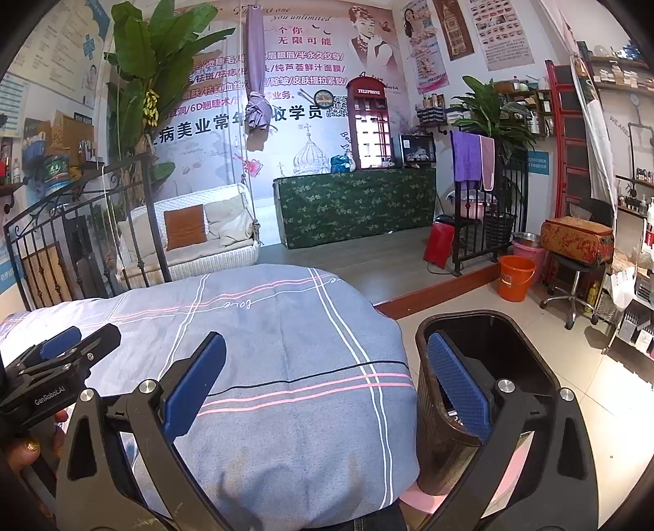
dark trash bin in frame ... yep
orange bucket (x, y) ... (517, 278)
camera-to-pixel (275, 370) distance ... 0.31 m
